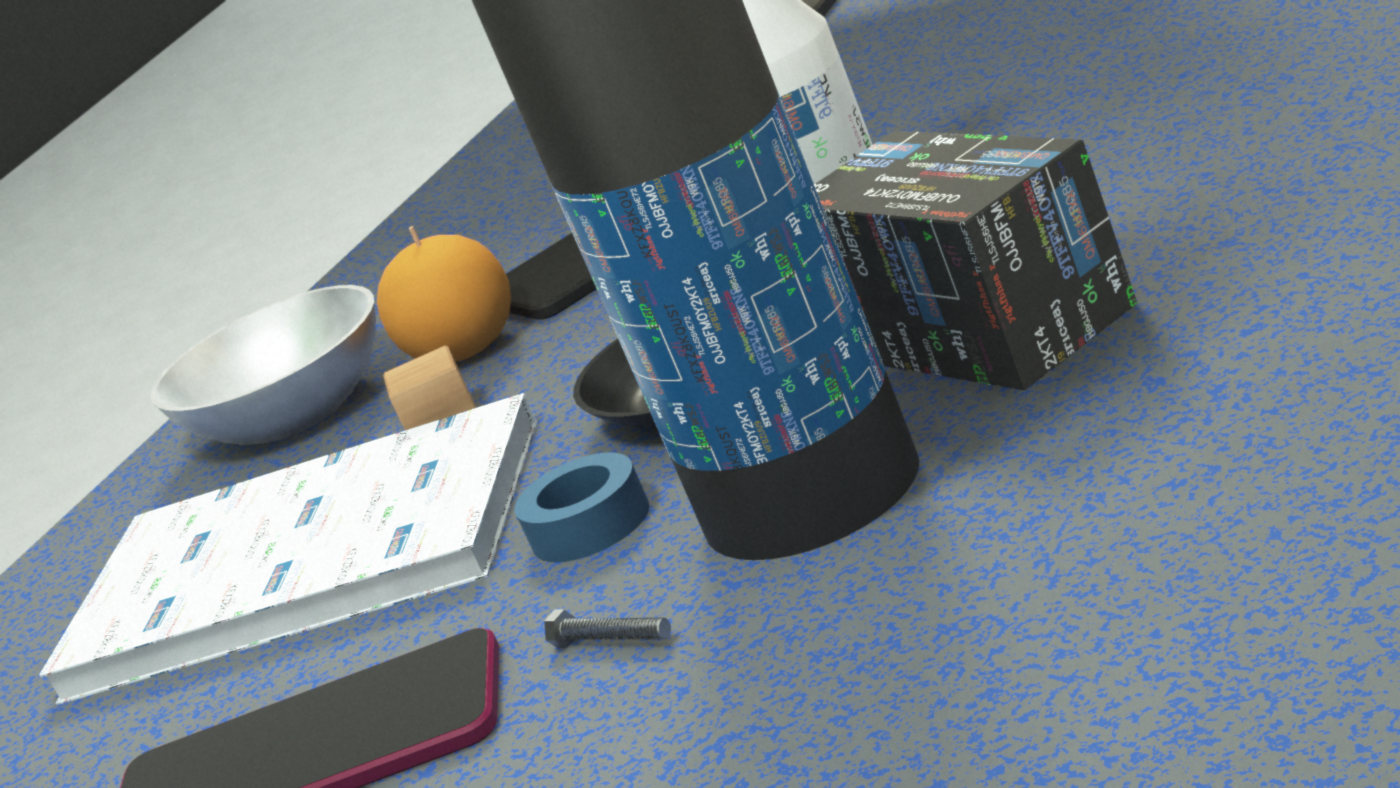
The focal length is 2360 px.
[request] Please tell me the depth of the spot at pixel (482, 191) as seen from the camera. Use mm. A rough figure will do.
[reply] 1422 mm
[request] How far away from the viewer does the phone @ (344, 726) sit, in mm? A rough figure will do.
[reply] 868 mm
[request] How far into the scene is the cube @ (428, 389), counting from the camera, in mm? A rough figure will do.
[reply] 1082 mm
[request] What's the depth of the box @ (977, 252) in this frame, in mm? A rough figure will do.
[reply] 896 mm
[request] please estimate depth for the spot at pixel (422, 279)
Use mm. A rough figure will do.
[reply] 1147 mm
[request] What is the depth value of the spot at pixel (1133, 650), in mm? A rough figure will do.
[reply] 736 mm
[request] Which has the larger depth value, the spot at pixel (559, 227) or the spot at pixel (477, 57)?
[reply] The spot at pixel (477, 57)
